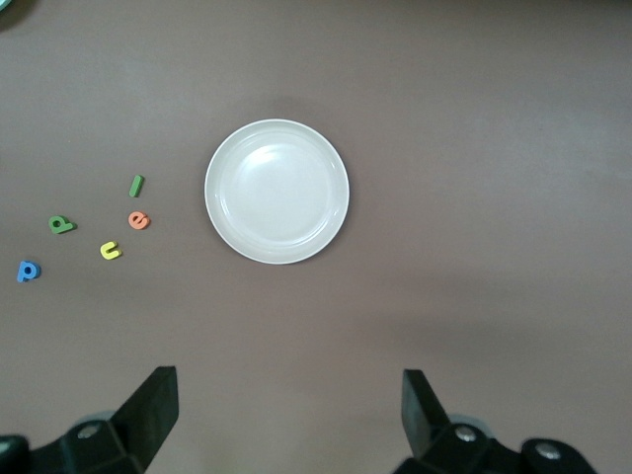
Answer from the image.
Question: From this vantage point, how far off is point 324,346?
(1) 296 mm
(2) 1159 mm
(3) 150 mm
(4) 586 mm
Answer: 4

Question: In the actual world, point 451,410 is how far from point 576,241?
(1) 566 mm
(2) 1004 mm
(3) 180 mm
(4) 319 mm
Answer: 4

Question: What depth would a depth sensor at the camera report for point 212,270?
(1) 997 mm
(2) 1749 mm
(3) 324 mm
(4) 569 mm
Answer: 4

Question: Guess how far point 451,410 is from the lens.
(1) 599 mm
(2) 250 mm
(3) 387 mm
(4) 928 mm
Answer: 1

Question: please estimate depth for point 438,246
(1) 288 mm
(2) 561 mm
Answer: 2

